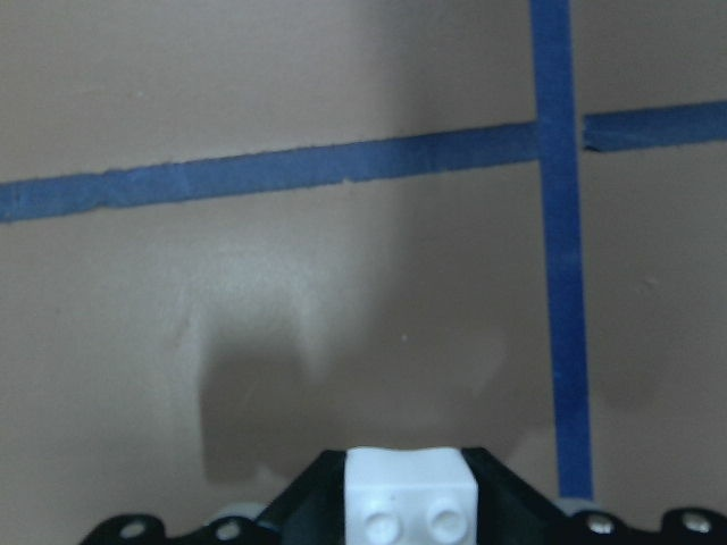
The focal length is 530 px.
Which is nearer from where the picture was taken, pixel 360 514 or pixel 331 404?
pixel 360 514

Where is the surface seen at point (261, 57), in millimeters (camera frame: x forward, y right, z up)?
(149, -30, 61)

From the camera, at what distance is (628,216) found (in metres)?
0.155

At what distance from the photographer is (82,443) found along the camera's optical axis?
0.545 feet

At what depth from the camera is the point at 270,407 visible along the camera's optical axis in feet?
0.547

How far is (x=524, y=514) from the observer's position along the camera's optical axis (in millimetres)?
112

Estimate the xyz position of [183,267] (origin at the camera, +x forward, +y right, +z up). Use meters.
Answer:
(0.161, -0.057, 0.001)

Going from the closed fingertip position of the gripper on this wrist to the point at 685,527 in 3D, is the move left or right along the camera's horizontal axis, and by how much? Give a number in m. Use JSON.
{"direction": "right", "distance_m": 0.051}

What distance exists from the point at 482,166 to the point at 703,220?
2.67 inches

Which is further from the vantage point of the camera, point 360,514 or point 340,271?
point 340,271

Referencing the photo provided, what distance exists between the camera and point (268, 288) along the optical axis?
0.162m

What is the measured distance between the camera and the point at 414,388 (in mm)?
166

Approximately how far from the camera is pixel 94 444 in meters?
0.166

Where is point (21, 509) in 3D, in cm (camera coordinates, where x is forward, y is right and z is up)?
(16.7, -11.2, -7.6)

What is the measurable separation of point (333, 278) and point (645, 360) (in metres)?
0.100

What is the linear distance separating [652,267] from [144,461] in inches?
6.62

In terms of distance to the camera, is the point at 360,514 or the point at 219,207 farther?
the point at 219,207

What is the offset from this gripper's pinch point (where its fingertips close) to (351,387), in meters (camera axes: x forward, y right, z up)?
(0.006, -0.017, 0.022)

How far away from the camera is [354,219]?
0.157 m

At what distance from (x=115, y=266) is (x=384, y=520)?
10.7cm

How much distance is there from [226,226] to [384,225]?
0.048 meters

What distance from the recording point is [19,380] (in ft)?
0.535

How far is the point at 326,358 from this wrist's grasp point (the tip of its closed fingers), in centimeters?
4.0

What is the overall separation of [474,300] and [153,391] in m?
0.104
